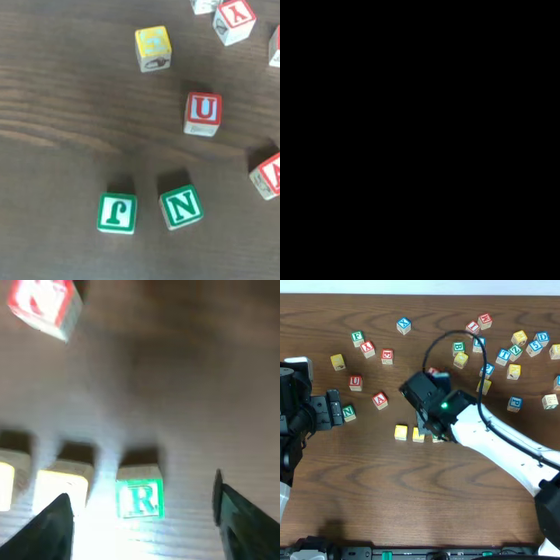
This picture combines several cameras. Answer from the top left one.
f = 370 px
Determine the physical width of the yellow cube seen at (151, 48).
(A) 1.6 centimeters
(B) 3.2 centimeters
(C) 6.5 centimeters
Answer:
(B)
What distance separates the yellow cube seen at (151, 48) from the camera?
(A) 10.9 centimeters
(B) 6.1 centimeters
(C) 34.8 centimeters
(D) 19.4 centimeters
Answer:
(C)
